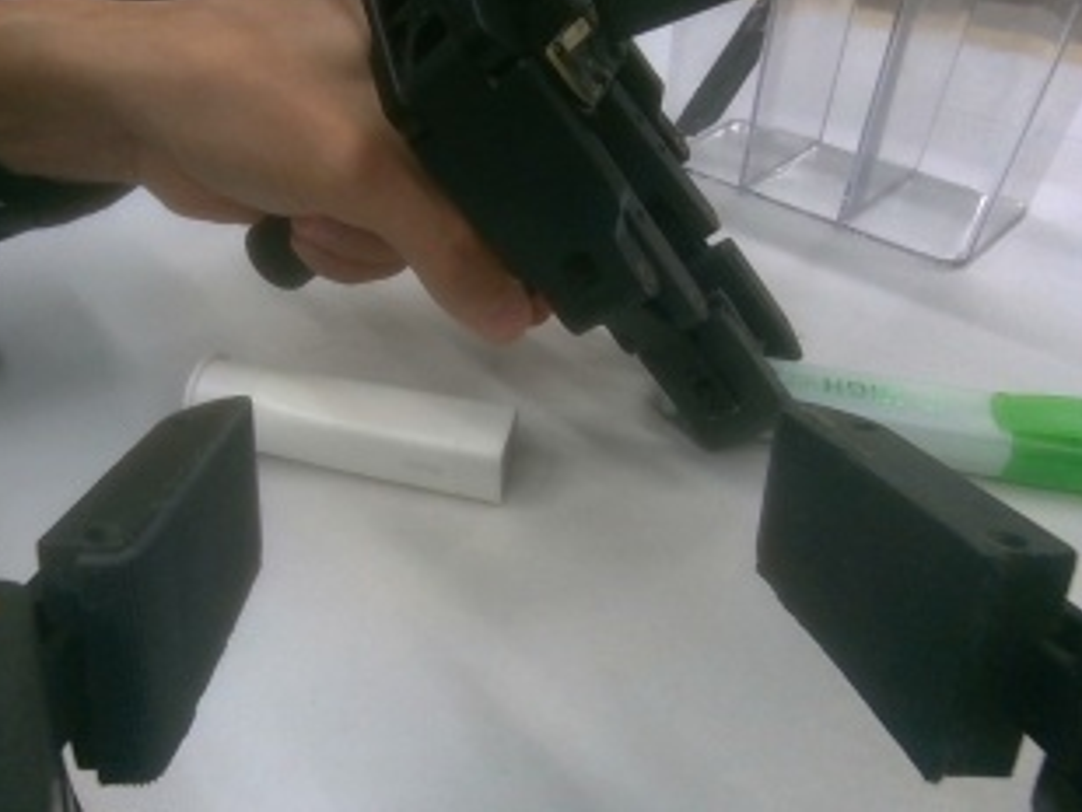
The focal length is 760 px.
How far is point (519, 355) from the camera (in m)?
0.244
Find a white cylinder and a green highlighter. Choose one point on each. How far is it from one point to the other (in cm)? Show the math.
White cylinder: at (421, 439), depth ~ 19.3 cm
Green highlighter: at (1076, 446), depth ~ 18.0 cm
Difference in the image plane ~ 15.6 cm
Depth difference = 19.3 - 18.0 = 1.3 cm
Straight-line distance = sqrt(difference in the image plane**2 + depth difference**2) = sqrt(15.6**2 + 1.3**2) = 15.7 cm
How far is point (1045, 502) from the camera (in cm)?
18.6
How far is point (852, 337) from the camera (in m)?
0.237
